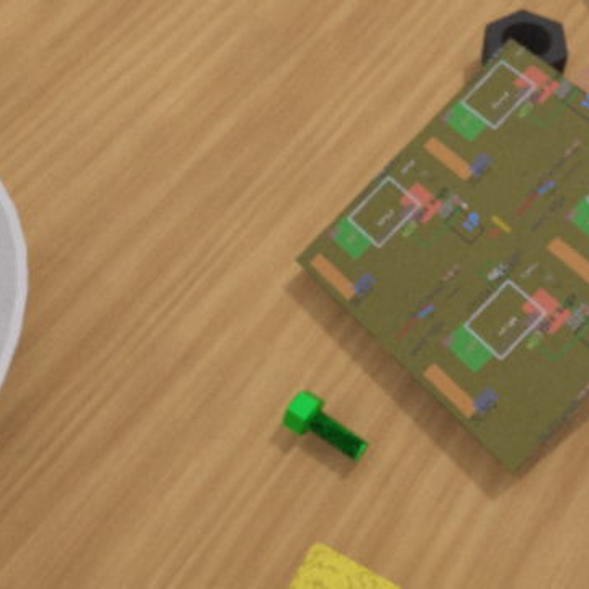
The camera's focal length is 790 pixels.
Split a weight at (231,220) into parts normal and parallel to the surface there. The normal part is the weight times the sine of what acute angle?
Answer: 90 degrees
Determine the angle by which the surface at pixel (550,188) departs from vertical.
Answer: 71 degrees
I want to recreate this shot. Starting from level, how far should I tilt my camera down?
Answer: 60 degrees
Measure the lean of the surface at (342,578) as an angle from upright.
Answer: 90 degrees
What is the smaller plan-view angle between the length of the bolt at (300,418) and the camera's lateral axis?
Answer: 38 degrees
